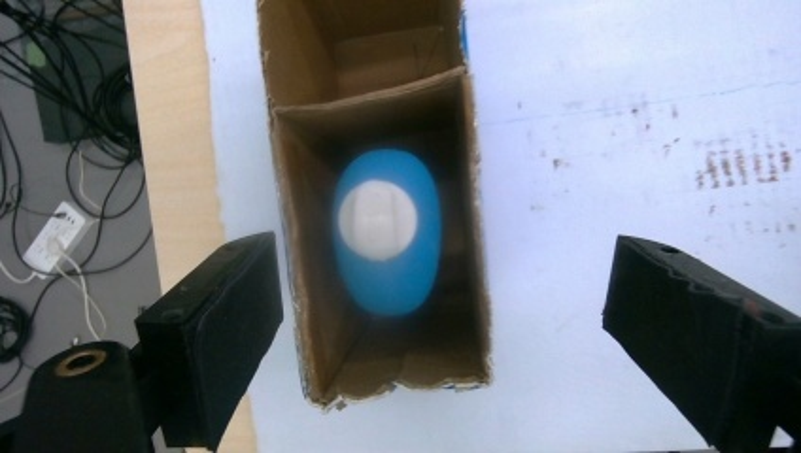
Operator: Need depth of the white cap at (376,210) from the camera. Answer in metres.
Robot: The depth is 0.169 m.
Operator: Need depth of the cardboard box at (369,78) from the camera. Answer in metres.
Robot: The depth is 0.359 m.
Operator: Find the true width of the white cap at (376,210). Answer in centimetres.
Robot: 3.3 cm wide.
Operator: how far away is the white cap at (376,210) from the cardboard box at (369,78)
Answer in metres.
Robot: Just about 0.228 m.
